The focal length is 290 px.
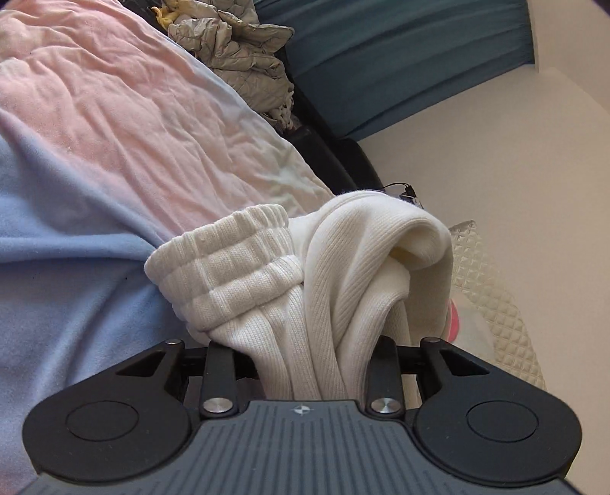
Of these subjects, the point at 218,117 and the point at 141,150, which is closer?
the point at 141,150

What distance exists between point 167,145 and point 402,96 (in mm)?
1809

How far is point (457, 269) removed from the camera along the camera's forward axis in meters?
1.101

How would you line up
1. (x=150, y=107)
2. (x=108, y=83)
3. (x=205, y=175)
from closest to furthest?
1. (x=108, y=83)
2. (x=150, y=107)
3. (x=205, y=175)

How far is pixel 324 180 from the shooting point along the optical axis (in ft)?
3.691

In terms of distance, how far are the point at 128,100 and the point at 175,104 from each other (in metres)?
0.078

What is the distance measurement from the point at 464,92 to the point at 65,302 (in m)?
2.221

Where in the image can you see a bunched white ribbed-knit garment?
[343, 274]

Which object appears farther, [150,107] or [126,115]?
[150,107]

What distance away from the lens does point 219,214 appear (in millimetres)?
279

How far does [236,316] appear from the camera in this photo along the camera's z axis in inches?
3.80

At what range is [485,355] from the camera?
0.650 m

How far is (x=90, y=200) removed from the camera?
0.130 m

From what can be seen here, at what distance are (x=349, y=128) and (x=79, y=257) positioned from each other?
6.268 feet

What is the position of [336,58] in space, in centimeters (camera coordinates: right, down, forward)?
(19.9, -109.1, 130.8)

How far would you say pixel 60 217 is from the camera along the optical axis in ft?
0.381

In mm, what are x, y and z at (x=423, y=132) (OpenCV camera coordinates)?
(785, -782, 1598)

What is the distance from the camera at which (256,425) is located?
54mm
